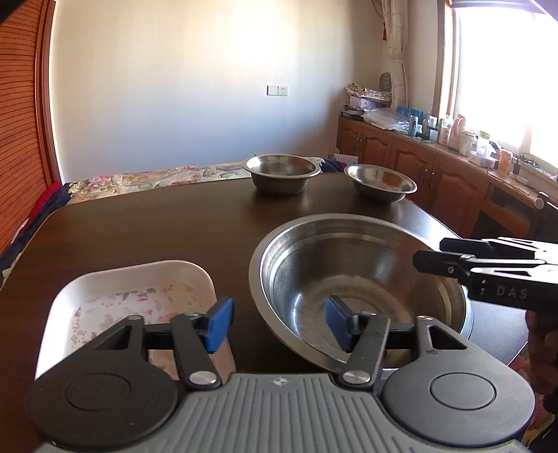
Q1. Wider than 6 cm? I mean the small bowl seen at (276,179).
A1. Yes.

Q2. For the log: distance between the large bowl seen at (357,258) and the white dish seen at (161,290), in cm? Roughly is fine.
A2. 17

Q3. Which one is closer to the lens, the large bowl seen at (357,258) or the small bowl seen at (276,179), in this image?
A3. large bowl

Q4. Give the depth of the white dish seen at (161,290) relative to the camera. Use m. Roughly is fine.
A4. 0.21

